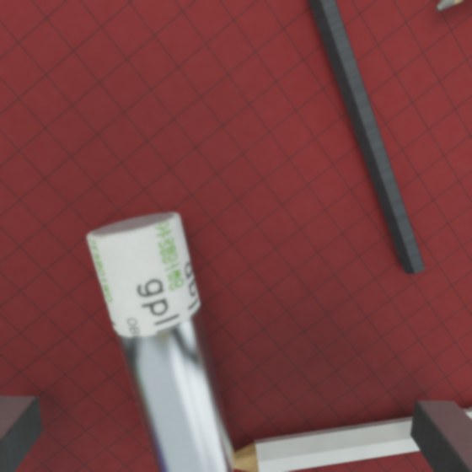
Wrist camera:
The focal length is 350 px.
(1) Are the gripper fingertips closer than 60mm to the pencil near x=328, y=446? Yes or no?
Solution: yes
(2) Is the driver bit near x=367, y=131 higher or lower than the gripper's aim point in the wrist camera, and by what distance? (Unit: mm)
Solution: 73mm up
(3) quick check: the driver bit near x=367, y=131 left or right of the tool tip
Solution: right
(4) Should the hand be moved left or right to match up with the battery near x=163, y=341?
Solution: left
